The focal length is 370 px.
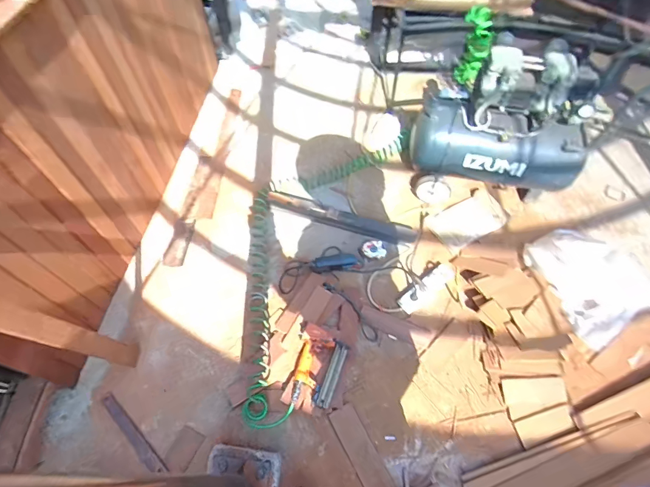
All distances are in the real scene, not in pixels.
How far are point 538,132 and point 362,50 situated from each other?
1375 mm

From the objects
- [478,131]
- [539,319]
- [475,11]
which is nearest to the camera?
[539,319]

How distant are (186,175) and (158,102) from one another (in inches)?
12.85

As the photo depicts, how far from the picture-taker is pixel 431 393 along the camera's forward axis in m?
1.252

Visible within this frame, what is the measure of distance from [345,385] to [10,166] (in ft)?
3.761

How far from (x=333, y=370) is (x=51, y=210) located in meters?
0.963

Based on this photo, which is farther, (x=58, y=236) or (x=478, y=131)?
(x=478, y=131)

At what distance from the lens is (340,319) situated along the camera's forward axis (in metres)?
1.356

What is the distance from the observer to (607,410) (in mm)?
1214

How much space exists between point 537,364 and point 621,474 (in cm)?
35.8

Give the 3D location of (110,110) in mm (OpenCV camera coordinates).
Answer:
(-745, -462, 1304)

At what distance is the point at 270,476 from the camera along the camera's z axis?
3.404 ft

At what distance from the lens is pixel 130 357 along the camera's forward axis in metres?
1.248

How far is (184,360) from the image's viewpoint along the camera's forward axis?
130.5cm

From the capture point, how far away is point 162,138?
1.645m

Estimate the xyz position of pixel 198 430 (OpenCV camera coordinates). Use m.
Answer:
(-0.399, 0.588, 1.181)

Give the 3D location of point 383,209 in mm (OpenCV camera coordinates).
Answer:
(260, -154, 1681)

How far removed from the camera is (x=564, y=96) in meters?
1.337

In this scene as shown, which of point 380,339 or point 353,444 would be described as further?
point 380,339

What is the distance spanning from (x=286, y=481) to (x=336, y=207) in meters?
1.047

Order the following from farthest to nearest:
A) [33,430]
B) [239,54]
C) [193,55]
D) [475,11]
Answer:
[239,54]
[193,55]
[475,11]
[33,430]

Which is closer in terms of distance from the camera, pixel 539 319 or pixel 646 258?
pixel 539 319

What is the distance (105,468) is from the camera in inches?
44.86
